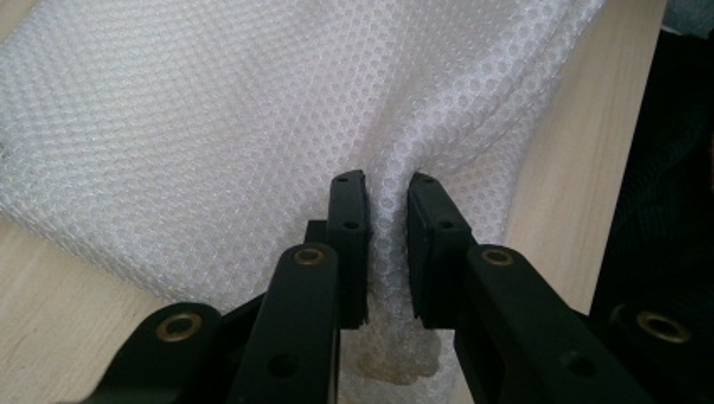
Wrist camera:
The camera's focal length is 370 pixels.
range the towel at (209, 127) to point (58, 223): 5.6 cm.
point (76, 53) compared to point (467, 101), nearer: Point (467, 101).
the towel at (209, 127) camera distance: 13.7 cm.
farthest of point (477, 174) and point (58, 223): Point (477, 174).
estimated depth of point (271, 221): 12.2 cm.
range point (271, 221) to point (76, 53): 9.9 cm.
